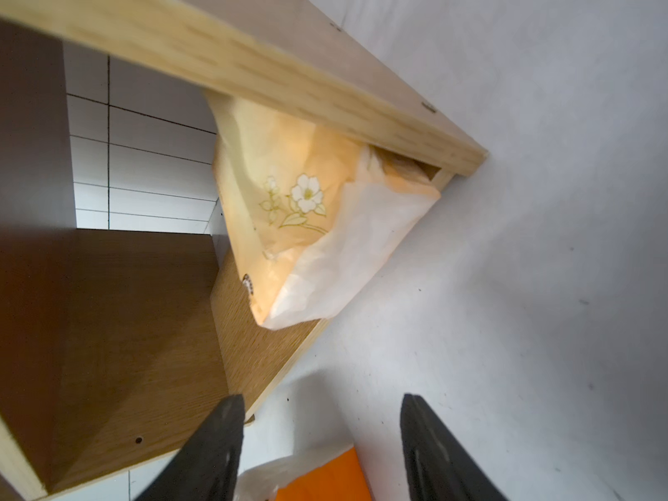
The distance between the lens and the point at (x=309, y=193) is 10 cm.
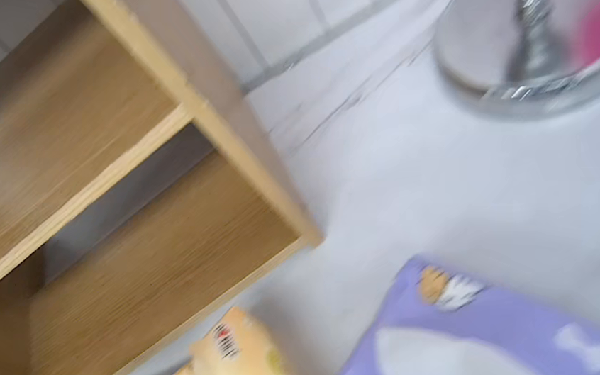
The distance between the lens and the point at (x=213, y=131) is 28 cm.
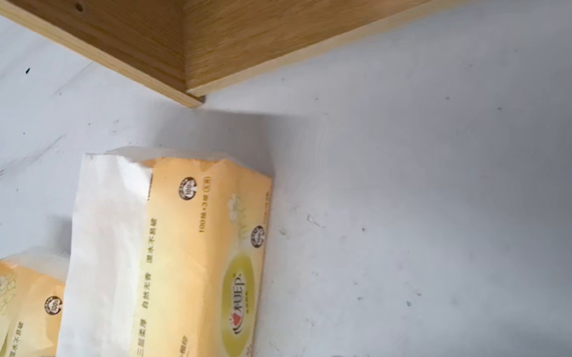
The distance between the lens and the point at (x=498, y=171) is 20 cm.
